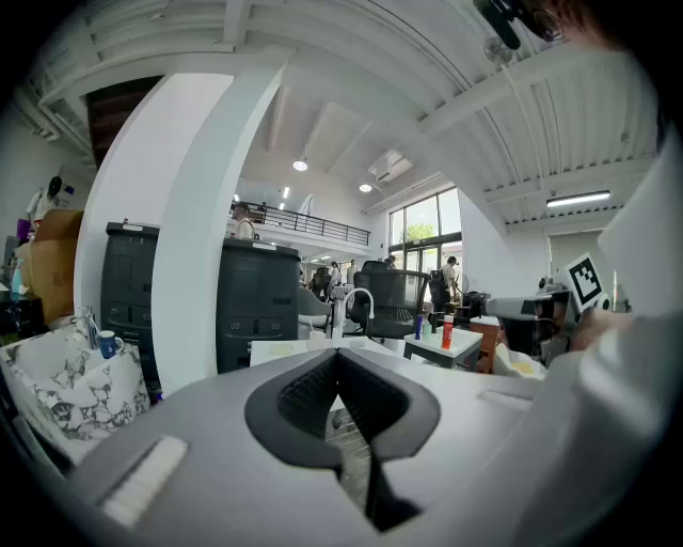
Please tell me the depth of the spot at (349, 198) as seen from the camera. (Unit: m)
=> Approx. 6.94 meters
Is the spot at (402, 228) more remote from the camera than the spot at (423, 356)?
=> Yes
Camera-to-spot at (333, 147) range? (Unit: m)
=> Approx. 4.76 meters
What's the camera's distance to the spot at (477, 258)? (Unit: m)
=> Approx. 3.70 meters
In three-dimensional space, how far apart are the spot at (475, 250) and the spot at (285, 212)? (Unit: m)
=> Approx. 6.62 meters
